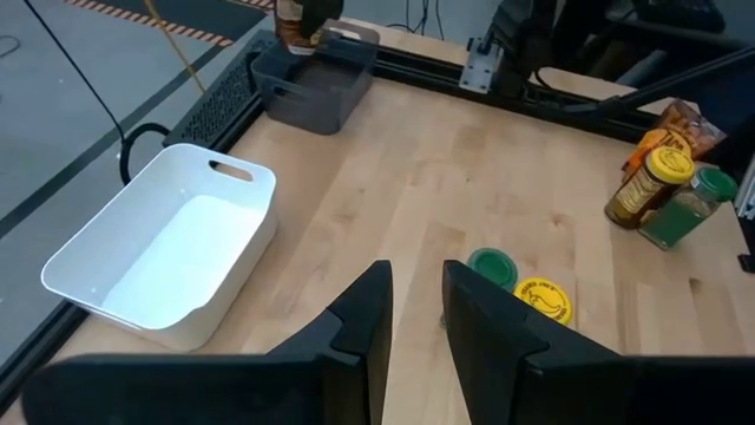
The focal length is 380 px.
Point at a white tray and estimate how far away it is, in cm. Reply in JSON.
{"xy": [153, 267], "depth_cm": 41.9}
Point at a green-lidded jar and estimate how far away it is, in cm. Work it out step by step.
Position in the image: (709, 190)
Edge pixels: (675, 193), (701, 221)
Apparent size = √((701 − 675)² + (221 − 193)²) = 38 px
Actual size ≈ 4.3 cm
Distance from the camera = focal length × actual size ÷ apparent size = 380 × 4.3 ÷ 38 = 43.0 cm
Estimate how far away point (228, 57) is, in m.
2.16
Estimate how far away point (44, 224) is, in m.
1.40
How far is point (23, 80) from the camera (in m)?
1.90
